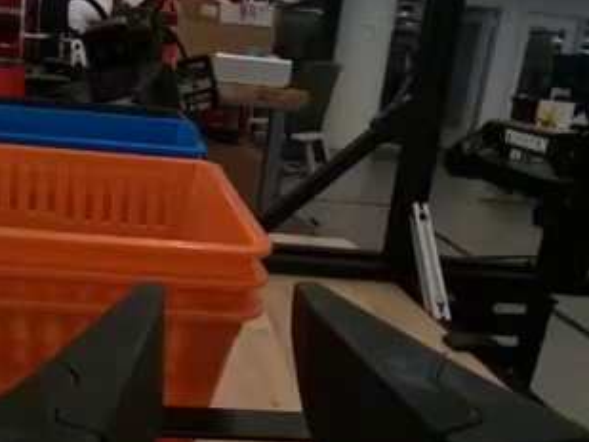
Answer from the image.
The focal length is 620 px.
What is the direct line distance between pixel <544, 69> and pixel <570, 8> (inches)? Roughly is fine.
That's roughly 22 inches.
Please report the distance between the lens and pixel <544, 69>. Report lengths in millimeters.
Somewhere near 5888 millimeters.
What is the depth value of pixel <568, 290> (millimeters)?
It's about 906 millimeters away.
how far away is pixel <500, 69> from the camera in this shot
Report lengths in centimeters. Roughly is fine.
586 centimeters or so.
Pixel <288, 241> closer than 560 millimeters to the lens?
No.
